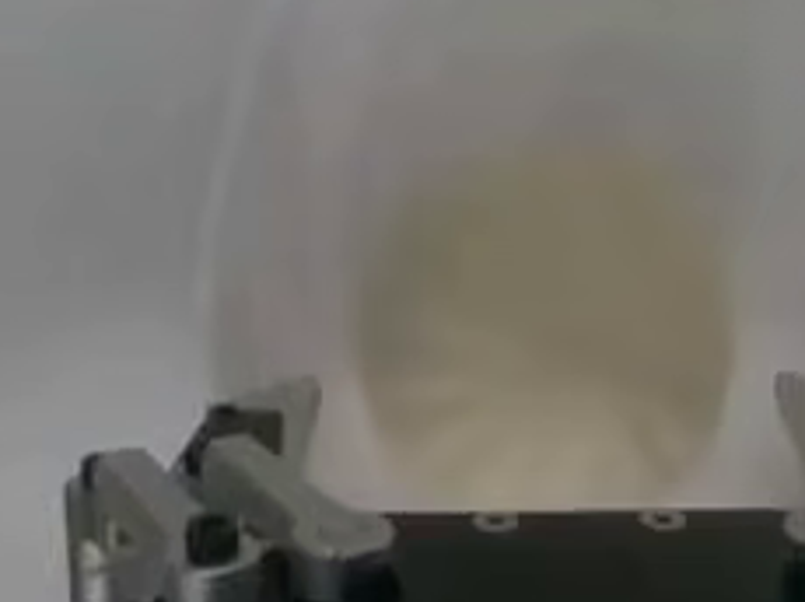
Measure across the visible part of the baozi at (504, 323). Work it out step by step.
Physical size ≈ 8.2 cm
Opposite edges: (358, 323), (733, 323)
Size in the image = 733 - 358 = 375 px
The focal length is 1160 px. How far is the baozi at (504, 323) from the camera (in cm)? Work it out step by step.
Depth = focal length · physical size / size in the image = 1160 · 8.2 / 375 = 25.4 cm
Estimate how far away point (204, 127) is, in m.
0.24
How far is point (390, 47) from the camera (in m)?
0.24
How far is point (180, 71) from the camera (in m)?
0.24
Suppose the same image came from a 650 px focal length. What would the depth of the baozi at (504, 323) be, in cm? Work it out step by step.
Depth = focal length · physical size / size in the image = 650 · 8.2 / 375 = 14.2 cm
